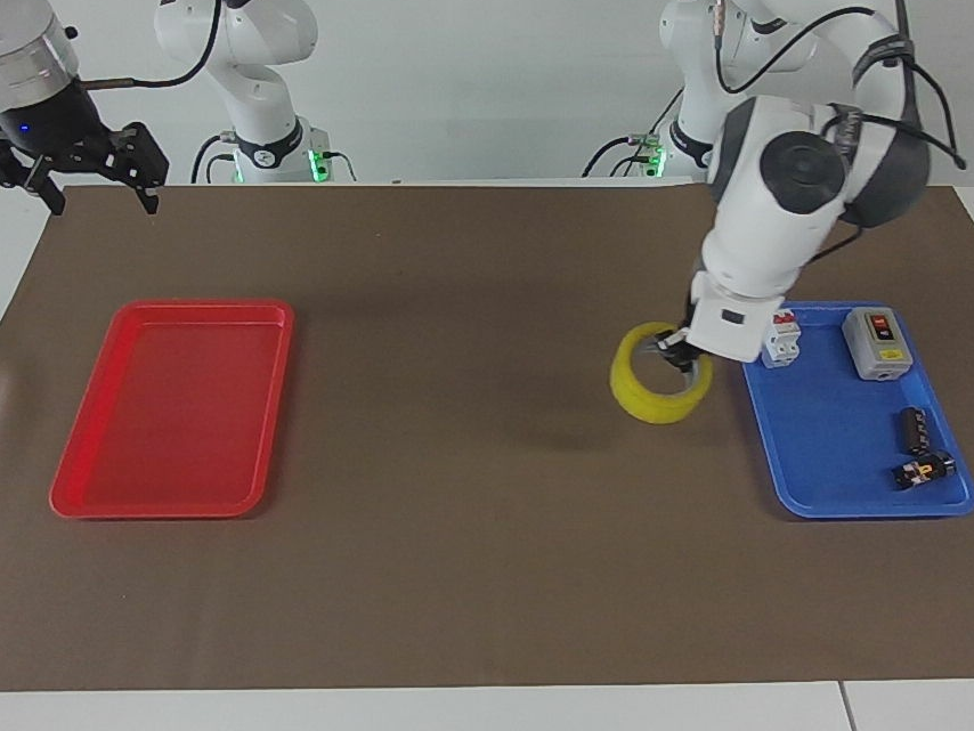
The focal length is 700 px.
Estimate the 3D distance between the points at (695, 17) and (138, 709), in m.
1.21
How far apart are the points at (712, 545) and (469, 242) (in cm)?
59.6
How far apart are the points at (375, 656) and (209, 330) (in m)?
0.53
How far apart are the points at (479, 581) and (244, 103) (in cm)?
86.2
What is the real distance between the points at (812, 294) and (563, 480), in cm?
51.9
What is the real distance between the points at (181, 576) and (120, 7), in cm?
134.9
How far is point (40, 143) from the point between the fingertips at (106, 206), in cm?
13.2
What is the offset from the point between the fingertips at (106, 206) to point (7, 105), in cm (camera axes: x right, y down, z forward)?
2.2, -4.9, -17.6
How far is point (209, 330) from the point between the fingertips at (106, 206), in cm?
36.4
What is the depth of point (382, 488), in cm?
91.7
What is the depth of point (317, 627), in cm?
81.7
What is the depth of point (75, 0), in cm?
156.6
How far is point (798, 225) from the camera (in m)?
0.55
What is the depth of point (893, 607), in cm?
84.2
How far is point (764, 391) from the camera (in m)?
0.98
